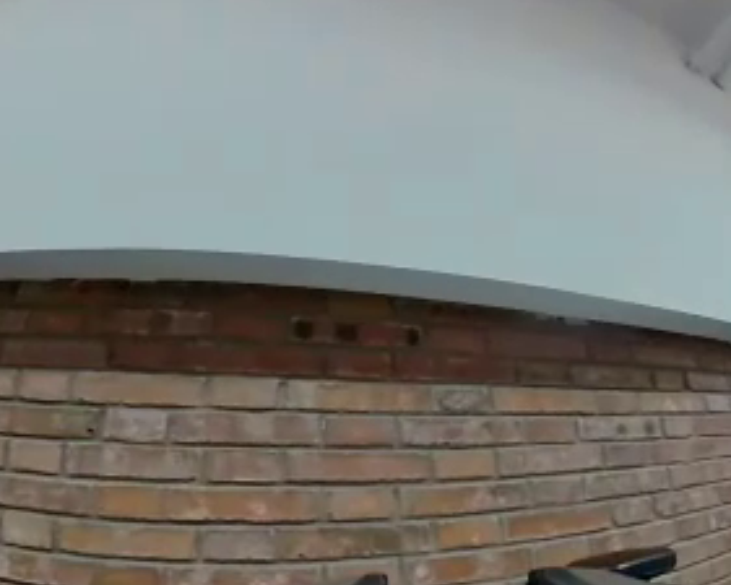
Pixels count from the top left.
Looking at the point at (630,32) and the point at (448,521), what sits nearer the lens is the point at (448,521).
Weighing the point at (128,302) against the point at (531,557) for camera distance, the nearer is the point at (531,557).
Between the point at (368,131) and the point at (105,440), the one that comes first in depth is the point at (105,440).
